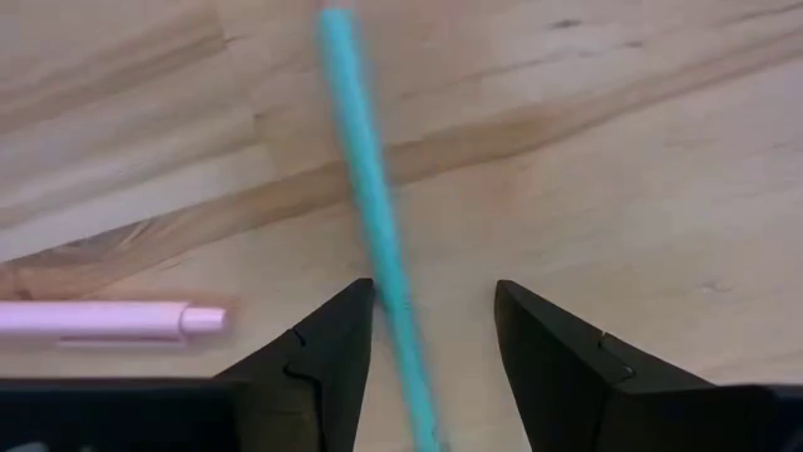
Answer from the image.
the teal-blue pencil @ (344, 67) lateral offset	Left 0.023 metres
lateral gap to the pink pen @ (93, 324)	Left 0.094 metres
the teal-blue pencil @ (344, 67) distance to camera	0.089 metres
